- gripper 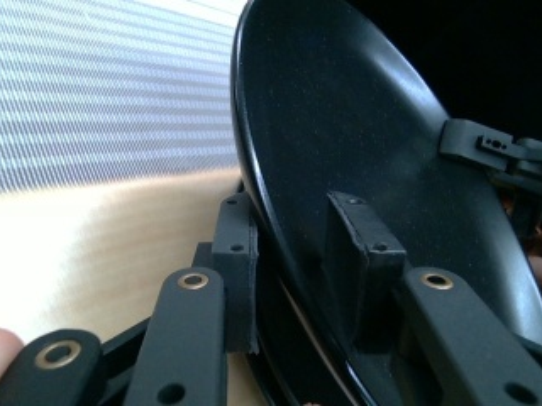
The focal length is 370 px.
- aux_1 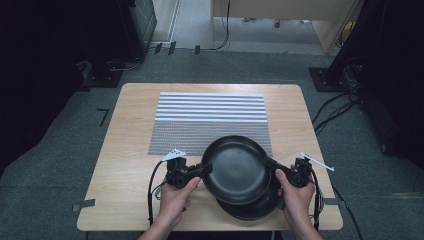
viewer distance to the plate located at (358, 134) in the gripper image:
0.197 m
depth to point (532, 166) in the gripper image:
0.224 m
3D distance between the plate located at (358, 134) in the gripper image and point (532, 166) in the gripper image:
0.115 m
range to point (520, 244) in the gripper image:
0.219 m
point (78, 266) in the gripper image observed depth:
0.147 m
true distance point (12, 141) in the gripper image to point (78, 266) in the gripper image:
0.063 m
